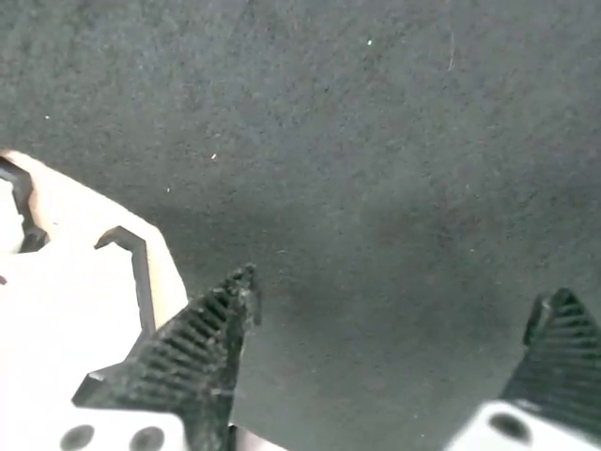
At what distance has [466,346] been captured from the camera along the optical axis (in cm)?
19.8

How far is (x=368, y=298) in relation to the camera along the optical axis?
0.626ft

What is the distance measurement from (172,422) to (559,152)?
151 millimetres

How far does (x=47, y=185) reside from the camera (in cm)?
18.4

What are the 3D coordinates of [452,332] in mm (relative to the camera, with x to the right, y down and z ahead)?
(72, 51, 195)

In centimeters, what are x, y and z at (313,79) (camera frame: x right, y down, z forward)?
(0.6, -4.9, 14.8)

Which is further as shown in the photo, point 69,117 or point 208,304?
point 69,117

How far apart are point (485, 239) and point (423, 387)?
0.286 feet

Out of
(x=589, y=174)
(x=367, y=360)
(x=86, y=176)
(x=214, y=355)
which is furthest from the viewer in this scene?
(x=367, y=360)

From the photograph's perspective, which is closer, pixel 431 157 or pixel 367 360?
pixel 431 157

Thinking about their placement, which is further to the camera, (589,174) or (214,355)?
(589,174)

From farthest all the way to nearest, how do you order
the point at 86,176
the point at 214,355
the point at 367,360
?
1. the point at 367,360
2. the point at 86,176
3. the point at 214,355

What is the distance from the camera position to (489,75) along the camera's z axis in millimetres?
142

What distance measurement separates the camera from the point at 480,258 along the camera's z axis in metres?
0.176

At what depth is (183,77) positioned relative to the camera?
152mm

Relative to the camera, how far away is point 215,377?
0.296 feet

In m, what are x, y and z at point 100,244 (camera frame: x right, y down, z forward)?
(-0.085, 0.011, 0.188)

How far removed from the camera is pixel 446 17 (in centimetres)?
13.5

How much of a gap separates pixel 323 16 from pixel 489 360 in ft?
0.548

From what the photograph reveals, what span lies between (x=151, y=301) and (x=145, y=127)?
0.291 ft

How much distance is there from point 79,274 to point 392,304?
0.140m

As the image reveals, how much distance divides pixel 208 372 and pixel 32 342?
6.32 inches

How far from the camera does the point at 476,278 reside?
180 millimetres
